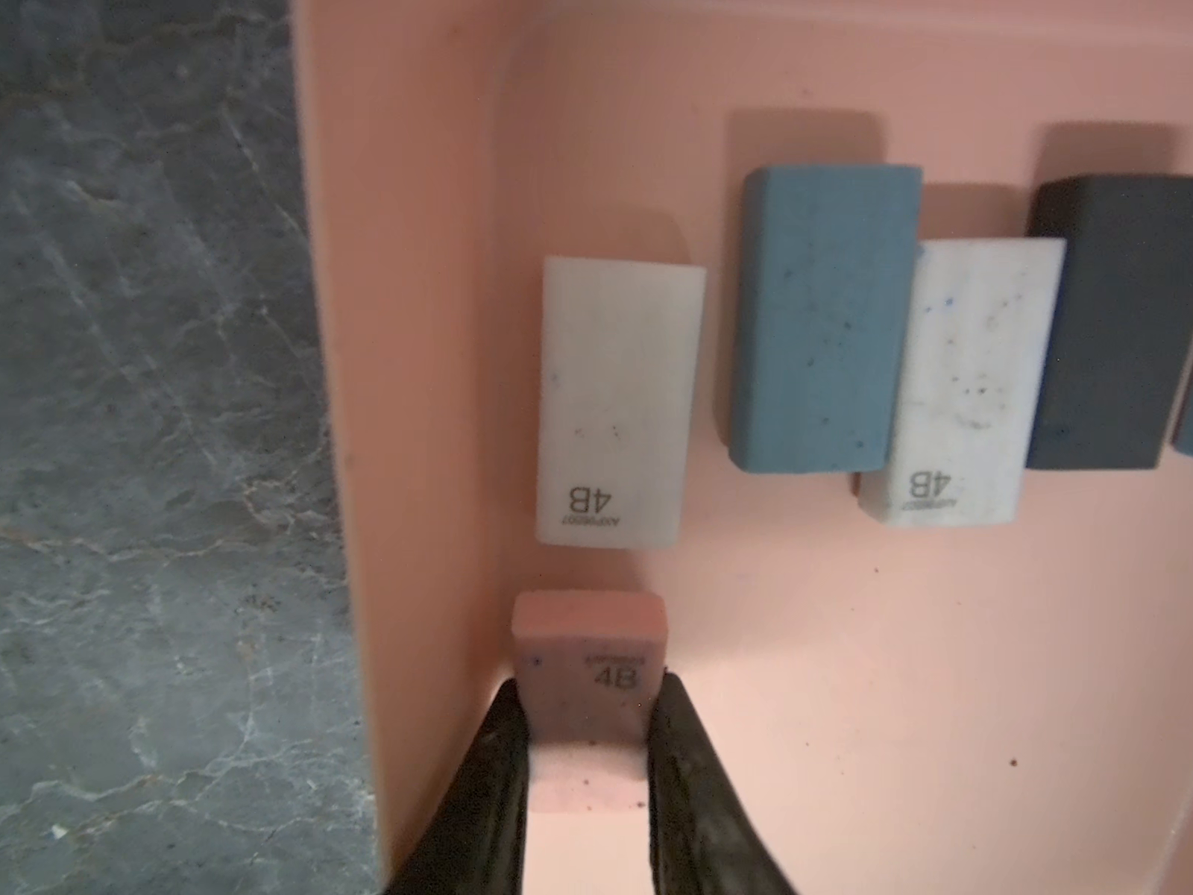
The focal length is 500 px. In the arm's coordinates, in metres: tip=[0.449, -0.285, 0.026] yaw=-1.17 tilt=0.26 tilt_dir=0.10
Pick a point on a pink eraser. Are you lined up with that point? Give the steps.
Pink eraser: pixel (585, 638)
Going straight down, the gripper lands at: (591, 711)
Gap right in the picture ≈ -0.002 m
Gap up in the picture ≈ 0.024 m
Picture right, in the arm's axes = (cos(yaw), sin(yaw)) = (cos(-1.17), sin(-1.17)) = (0.390, -0.921)
Picture up, in the arm's axes = (-sin(yaw), cos(yaw)) = (0.921, 0.390)
Move = gap right * picture right + gap up * picture up = -0.002 * (0.390, -0.921) + 0.024 * (0.921, 0.390) = (0.021, 0.011) m
Goal = tip + move = (0.449, -0.285) + (0.021, 0.011) = (0.470, -0.274) m
Length of the move = sqrt(0.021^2 + 0.011^2) = 0.024 m
Lined up (within 0.02 m)? 0.024 >= 0.02, so no
